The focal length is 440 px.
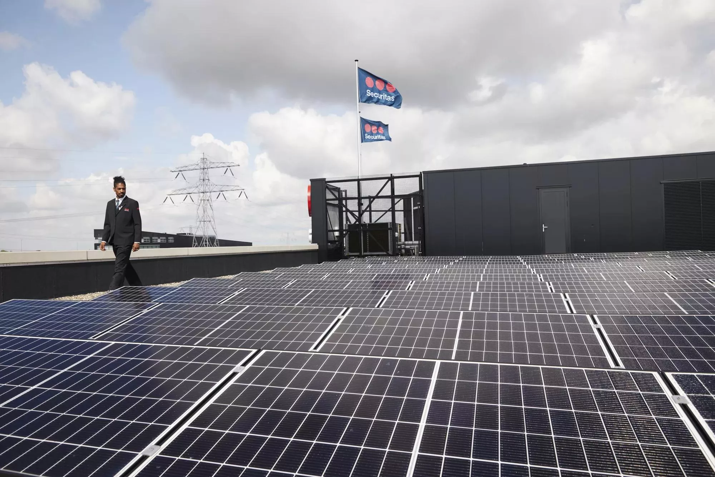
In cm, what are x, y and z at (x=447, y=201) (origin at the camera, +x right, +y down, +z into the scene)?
(404, -167, 1947)

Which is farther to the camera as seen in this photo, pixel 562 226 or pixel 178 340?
pixel 562 226

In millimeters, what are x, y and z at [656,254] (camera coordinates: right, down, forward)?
(10207, 543, 14859)

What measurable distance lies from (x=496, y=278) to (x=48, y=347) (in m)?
8.32

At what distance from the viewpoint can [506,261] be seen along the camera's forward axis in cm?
1492

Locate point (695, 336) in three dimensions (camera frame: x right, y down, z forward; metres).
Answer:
(3.38, 0.98, 4.35)

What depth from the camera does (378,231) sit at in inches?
813

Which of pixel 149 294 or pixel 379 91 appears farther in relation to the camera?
pixel 379 91

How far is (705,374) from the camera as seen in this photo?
3229 millimetres

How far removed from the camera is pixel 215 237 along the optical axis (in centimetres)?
4694

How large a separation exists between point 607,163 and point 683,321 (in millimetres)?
15223

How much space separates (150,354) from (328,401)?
213cm

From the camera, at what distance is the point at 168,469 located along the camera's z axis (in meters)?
2.49

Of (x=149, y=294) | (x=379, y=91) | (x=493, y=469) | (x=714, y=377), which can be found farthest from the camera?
(x=379, y=91)

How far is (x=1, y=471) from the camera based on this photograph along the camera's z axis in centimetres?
258

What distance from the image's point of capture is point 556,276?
984 cm

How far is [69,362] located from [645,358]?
17.4 ft

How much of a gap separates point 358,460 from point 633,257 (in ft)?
48.0

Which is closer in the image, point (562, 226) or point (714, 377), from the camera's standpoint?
point (714, 377)

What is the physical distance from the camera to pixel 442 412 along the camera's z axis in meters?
2.86

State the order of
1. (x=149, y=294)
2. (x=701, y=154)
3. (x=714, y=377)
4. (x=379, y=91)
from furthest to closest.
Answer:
(x=379, y=91) > (x=701, y=154) > (x=149, y=294) > (x=714, y=377)

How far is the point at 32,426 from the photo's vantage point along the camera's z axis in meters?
3.04

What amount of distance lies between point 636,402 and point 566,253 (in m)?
16.5
